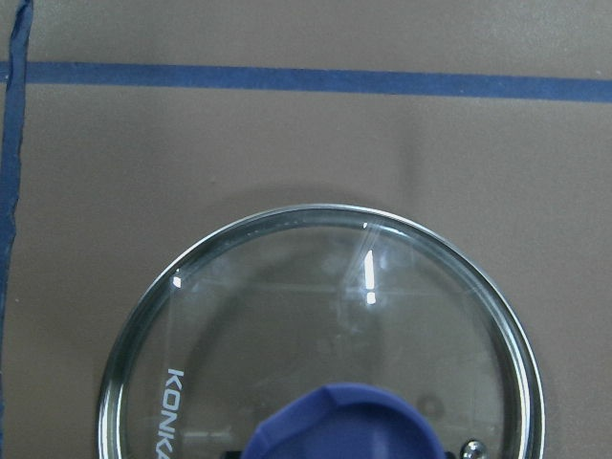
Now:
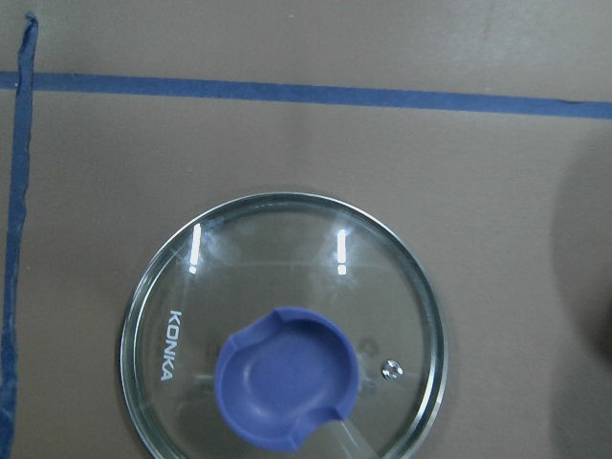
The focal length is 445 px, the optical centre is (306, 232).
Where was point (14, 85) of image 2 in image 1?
[4, 77]
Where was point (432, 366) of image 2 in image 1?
[525, 437]
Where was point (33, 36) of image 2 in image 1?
[28, 19]
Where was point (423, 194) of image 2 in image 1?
[512, 210]
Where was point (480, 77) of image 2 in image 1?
[588, 57]
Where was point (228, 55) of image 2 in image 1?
[261, 36]
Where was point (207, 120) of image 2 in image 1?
[235, 116]
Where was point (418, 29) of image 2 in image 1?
out of view
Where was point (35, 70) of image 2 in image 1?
[29, 59]
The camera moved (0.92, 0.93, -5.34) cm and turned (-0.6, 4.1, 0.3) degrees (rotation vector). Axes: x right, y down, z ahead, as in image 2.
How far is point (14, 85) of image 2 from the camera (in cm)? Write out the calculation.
Match in image 1: (4, 77)
Lens distortion: small
With the camera's turn undone = (4, 77) rotated by (0.6, -4.1, -0.3) degrees = (-47, 65)
Parallax in x = -47 - 14 = -61 px
Pixels from centre = -47 - 306 = -353 px
Depth = (focal length * move right - pixels from centre * move ahead) / parallax = (445 * 0.92 - (-353) * (-5.34)) / (-61) = (409.4 - 1885.02) / (-61) = -1475.62 / (-61) = 24.2 cm
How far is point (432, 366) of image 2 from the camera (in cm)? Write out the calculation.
Match in image 1: (525, 437)
Lens distortion: small
With the camera's turn undone = (525, 437) rotated by (0.6, -4.1, -0.3) degrees = (487, 424)
Parallax in y = 424 - 366 = 58 px
Pixels from centre = 424 - 232 = 192 px
Depth = (focal length * move down - pixels from centre * move ahead) / parallax = (445 * 0.93 - 192 * (-5.34)) / 58 = (413.85 - (-1025.28)) / 58 = 1439.13 / 58 = 24.8 cm
